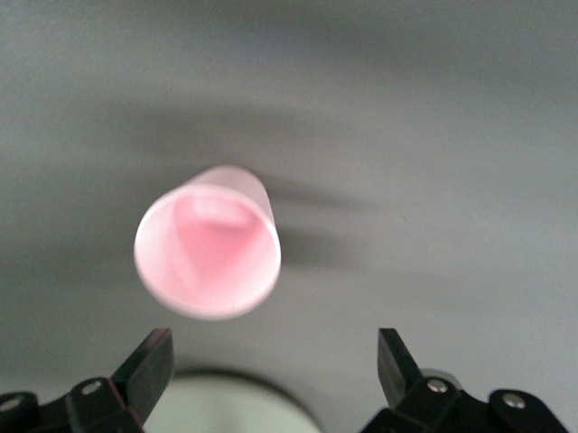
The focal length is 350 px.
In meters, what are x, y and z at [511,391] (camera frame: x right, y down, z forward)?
(0.063, 0.050, 0.099)

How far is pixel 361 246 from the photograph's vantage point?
0.282 meters

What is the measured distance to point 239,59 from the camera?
0.749 ft

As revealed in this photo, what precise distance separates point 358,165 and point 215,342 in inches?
7.78

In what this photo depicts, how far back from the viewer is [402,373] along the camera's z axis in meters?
0.114

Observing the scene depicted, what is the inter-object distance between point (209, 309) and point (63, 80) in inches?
7.09

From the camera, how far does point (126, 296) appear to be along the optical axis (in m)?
0.292

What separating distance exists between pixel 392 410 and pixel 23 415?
100 mm

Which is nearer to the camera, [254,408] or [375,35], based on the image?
[375,35]

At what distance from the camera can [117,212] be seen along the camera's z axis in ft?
0.869

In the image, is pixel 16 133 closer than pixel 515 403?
No

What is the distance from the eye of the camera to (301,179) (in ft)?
0.852

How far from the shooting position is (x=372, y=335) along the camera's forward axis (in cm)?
31.4

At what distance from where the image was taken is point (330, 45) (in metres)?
0.227

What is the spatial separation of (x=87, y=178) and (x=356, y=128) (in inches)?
7.82

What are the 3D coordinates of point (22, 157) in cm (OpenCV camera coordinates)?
(-19.3, -4.3, 24.7)

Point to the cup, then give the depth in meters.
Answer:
[207,253], 0.235 meters

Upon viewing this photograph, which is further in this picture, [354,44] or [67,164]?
[67,164]
